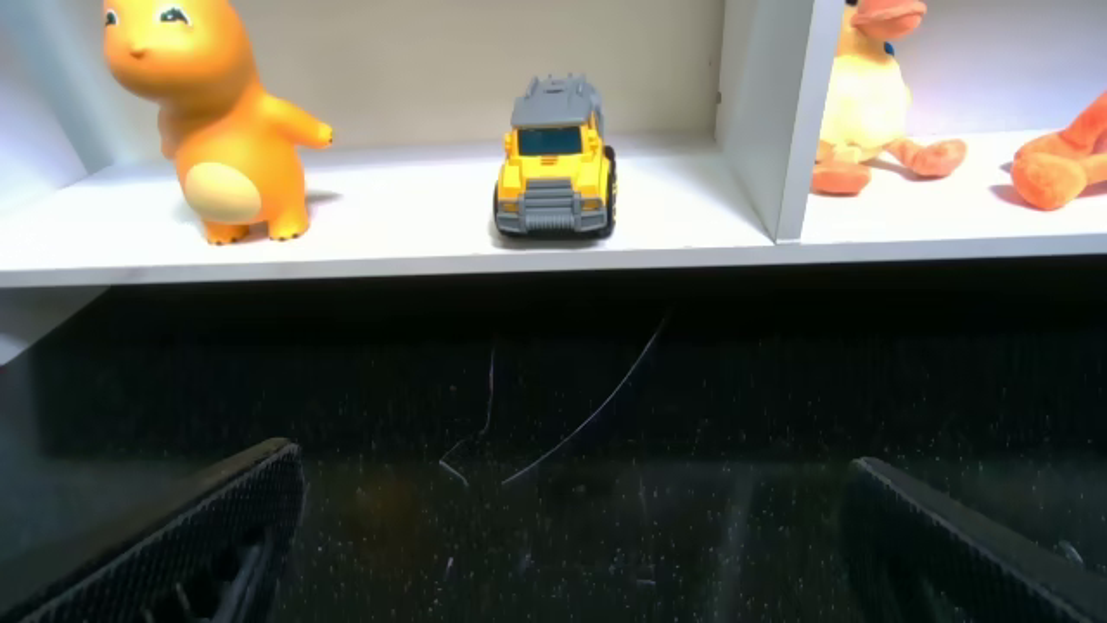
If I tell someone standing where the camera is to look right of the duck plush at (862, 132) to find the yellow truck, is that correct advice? no
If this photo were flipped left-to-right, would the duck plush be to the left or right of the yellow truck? left
